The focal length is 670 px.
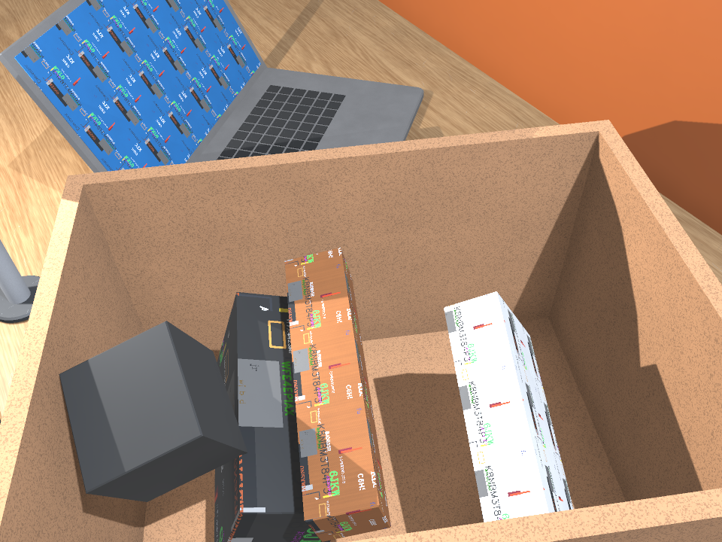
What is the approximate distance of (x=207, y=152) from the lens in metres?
0.844

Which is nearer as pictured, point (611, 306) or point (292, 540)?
point (292, 540)

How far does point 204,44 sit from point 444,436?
1.950 feet

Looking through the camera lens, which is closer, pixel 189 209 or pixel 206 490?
pixel 189 209

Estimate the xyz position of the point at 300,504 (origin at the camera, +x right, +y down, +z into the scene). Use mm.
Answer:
(-36, 139, 402)

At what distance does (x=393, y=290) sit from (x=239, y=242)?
0.146 meters

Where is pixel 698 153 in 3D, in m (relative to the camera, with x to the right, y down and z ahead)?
(0.359, -0.125, 0.717)

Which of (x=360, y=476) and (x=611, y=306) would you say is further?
(x=611, y=306)

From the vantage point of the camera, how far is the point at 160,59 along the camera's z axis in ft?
2.632

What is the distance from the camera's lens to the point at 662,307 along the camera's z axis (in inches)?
17.16

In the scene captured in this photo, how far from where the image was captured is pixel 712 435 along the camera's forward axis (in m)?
0.396

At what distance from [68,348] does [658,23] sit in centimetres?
63.9

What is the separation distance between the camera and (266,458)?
0.415 metres

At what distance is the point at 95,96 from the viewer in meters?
0.713

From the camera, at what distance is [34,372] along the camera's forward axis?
363 millimetres

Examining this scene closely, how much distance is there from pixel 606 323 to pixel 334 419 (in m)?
0.243

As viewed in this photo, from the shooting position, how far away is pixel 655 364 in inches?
17.90
